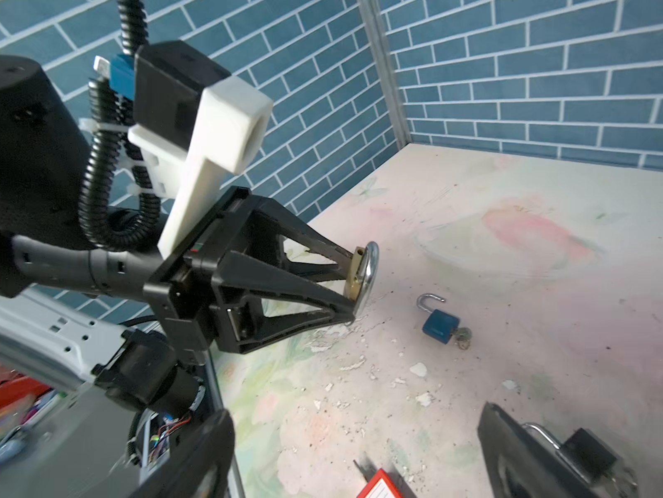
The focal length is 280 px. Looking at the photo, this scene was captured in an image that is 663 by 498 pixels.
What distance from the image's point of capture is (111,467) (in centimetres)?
45.4

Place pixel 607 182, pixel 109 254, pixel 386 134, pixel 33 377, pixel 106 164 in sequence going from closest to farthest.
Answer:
pixel 106 164
pixel 109 254
pixel 607 182
pixel 33 377
pixel 386 134

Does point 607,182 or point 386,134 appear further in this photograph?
point 386,134

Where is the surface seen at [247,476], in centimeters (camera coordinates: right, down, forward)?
(-10.5, 26.6, 34.9)

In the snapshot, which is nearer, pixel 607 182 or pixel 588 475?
pixel 588 475

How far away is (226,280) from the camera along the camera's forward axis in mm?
144

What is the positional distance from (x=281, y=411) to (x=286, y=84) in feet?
2.115

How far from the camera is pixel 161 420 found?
471 millimetres

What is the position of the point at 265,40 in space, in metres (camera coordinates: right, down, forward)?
(-0.139, -0.419, 0.635)

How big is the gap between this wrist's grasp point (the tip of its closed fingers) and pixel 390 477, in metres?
0.257

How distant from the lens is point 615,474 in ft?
0.676

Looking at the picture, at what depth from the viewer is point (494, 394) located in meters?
0.287

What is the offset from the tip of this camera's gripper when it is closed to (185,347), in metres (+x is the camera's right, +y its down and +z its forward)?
(-0.088, -0.002, 0.071)

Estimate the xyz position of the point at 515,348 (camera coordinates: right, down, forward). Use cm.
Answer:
(21.7, 11.0, 30.9)

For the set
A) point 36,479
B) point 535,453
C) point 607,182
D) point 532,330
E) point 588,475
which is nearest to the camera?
point 535,453

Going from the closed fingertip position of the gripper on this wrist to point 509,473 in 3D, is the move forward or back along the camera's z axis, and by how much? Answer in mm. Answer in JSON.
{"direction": "back", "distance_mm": 22}

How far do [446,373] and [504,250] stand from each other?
20.7 cm

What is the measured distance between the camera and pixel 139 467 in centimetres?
42.9

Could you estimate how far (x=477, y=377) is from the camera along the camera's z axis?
306mm

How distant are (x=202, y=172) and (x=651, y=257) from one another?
1.588 feet

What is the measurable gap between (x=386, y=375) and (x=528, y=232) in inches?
11.90

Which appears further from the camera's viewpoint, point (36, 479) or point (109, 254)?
point (36, 479)

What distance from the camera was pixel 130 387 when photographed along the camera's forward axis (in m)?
0.374

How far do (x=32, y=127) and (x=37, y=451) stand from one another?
0.725 metres

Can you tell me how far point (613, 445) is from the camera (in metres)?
0.219

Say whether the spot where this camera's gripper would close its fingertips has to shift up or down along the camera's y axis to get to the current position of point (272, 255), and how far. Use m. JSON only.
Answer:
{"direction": "up", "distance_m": 0.049}

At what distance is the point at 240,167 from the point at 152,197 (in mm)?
66
